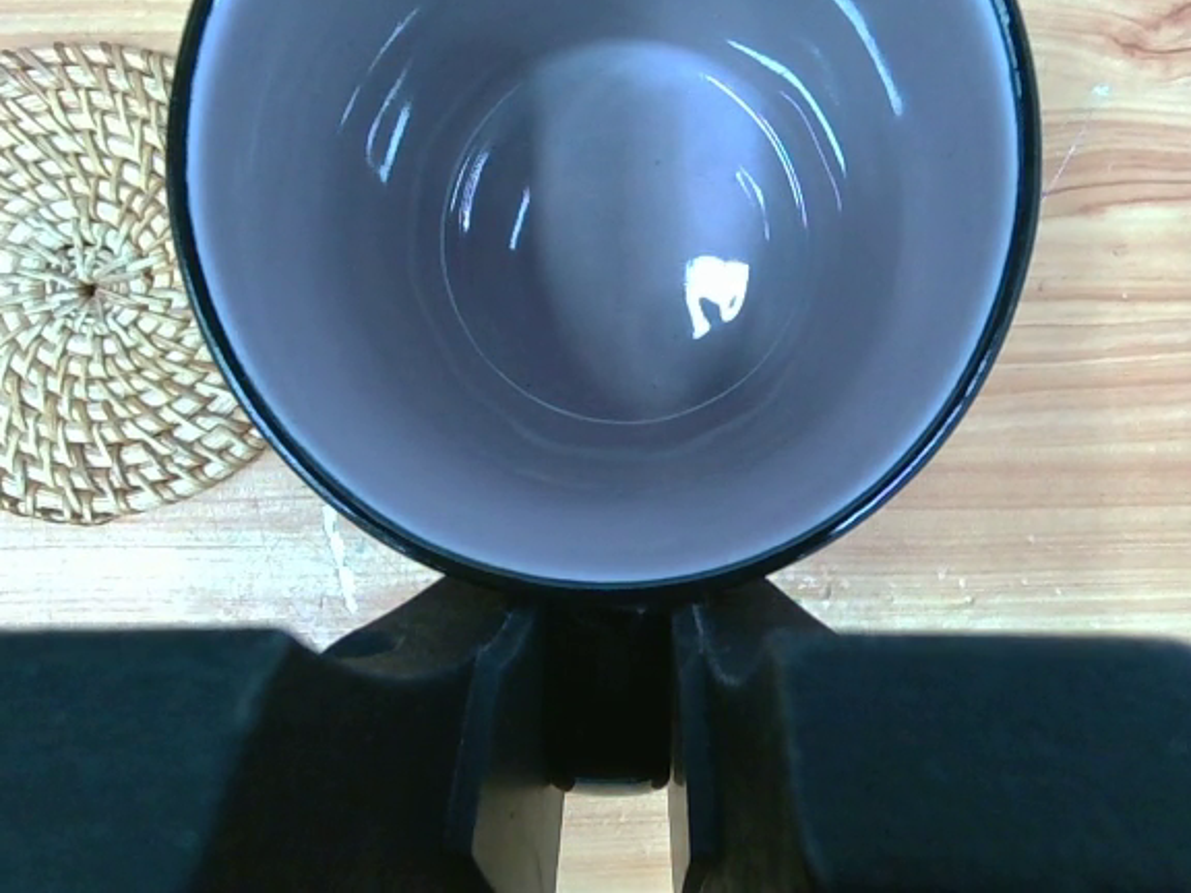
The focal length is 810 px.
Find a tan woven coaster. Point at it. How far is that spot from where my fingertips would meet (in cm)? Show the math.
Where the fingertips would meet: pixel (620, 497), depth ~ 14.9 cm
Tan woven coaster: pixel (120, 422), depth ~ 17.8 cm
Forward = object depth - fingertip depth = 17.8 - 14.9 = 2.9 cm
Right of the fingertips ~ -11.3 cm
Down from the fingertips ~ -1.2 cm
Straight-line distance = sqrt(forward**2 + right**2 + down**2) = sqrt(2.9**2 + (-11.3)**2 + (-1.2)**2) = 11.7 cm
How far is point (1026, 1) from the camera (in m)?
0.200
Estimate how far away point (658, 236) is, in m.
0.134
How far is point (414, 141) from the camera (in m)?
0.116
